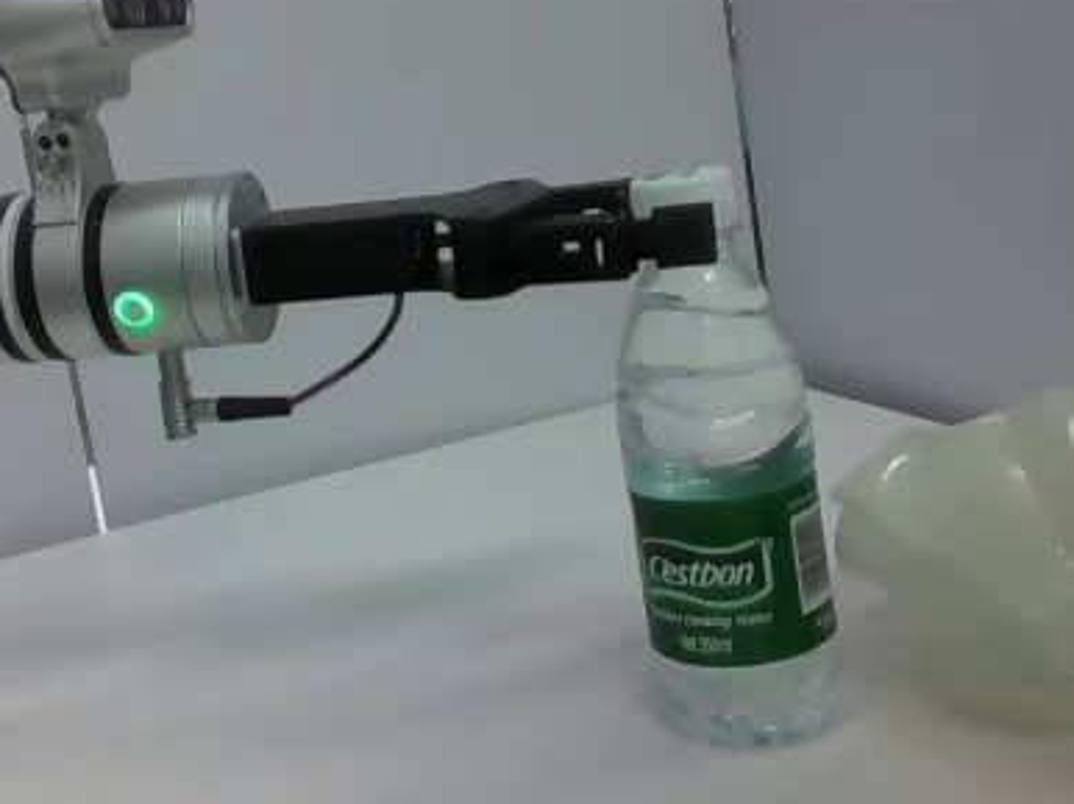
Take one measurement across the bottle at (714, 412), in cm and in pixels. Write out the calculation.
Real size ≈ 17.8 cm
Edge pixels: (685, 170), (754, 744)
Size in the image = sqrt((754 - 685)^2 + (744 - 170)^2) = 578 px
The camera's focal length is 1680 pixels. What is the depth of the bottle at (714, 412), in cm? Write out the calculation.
Depth = focal length * real size / size in the image = 1680 * 17.8 / 578 = 51.7 cm
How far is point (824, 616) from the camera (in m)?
0.524
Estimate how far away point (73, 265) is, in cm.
55.3
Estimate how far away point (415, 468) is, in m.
0.909
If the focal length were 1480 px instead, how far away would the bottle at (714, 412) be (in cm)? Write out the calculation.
Depth = focal length * real size / size in the image = 1480 * 17.8 / 578 = 45.6 cm
